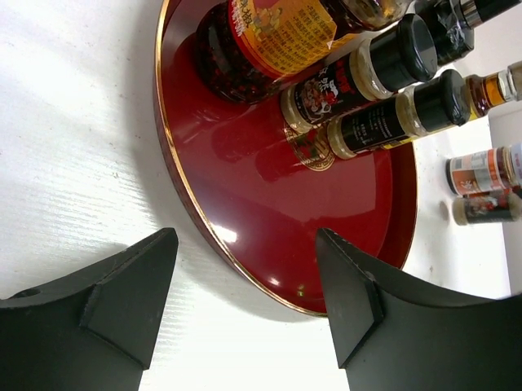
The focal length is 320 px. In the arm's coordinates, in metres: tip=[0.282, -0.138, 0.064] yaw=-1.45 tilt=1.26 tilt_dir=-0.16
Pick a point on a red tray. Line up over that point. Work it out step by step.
Red tray: pixel (256, 199)
Where the gripper would land: (213, 241)
Gap right in the picture ≈ 0.049 m
Gap up in the picture ≈ 0.036 m
Picture right, in the arm's axes = (cos(yaw), sin(yaw)) = (cos(-1.45), sin(-1.45)) = (0.121, -0.993)
Picture up, in the arm's axes = (-sin(yaw), cos(yaw)) = (0.993, 0.121)
Move = gap right × picture right + gap up × picture up = 0.049 × (0.121, -0.993) + 0.036 × (0.993, 0.121) = (0.042, -0.044) m
Goal = tip + move = (0.282, -0.138) + (0.042, -0.044) = (0.324, -0.182) m
Distance to move = √(0.042² + (-0.044)²) = 0.061 m
Lined up before the move (within 0.02 m)? 0.061 ≥ 0.02, so no
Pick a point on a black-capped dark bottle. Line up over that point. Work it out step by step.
Black-capped dark bottle: pixel (452, 19)
Where the gripper would land: (213, 241)
Gap right in the picture ≈ 0.135 m
Gap up in the picture ≈ 0.163 m
Picture right, in the arm's axes = (cos(yaw), sin(yaw)) = (cos(-1.45), sin(-1.45)) = (0.121, -0.993)
Picture up, in the arm's axes = (-sin(yaw), cos(yaw)) = (0.993, 0.121)
Move = gap right × picture right + gap up × picture up = 0.135 × (0.121, -0.993) + 0.163 × (0.993, 0.121) = (0.178, -0.114) m
Goal = tip + move = (0.282, -0.138) + (0.178, -0.114) = (0.460, -0.252) m
Distance to move = √(0.178² + (-0.114)²) = 0.211 m
Lined up before the move (within 0.02 m)? 0.211 ≥ 0.02, so no
